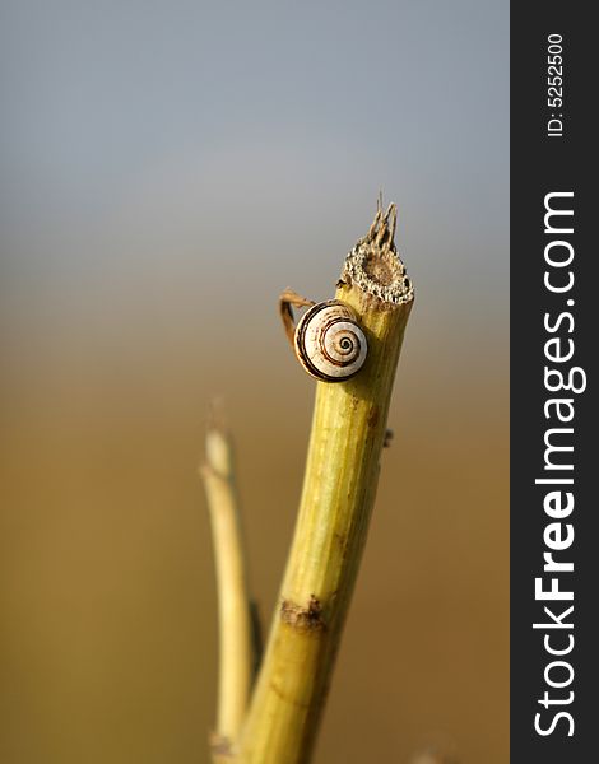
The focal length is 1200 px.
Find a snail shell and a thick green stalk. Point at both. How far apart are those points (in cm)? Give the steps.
Snail shell: at (330, 341), depth ≈ 18.2 cm
Thick green stalk: at (331, 515), depth ≈ 18.6 cm
Difference in the image plane ≈ 2.7 cm
Depth difference = 18.6 − 18.2 = 0.4 cm
Distance = √(difference in the image plane² + depth difference²) = √(2.7² + 0.4²) = 2.7 cm
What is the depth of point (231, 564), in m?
0.221
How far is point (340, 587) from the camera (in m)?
0.193
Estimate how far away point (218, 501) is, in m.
0.227
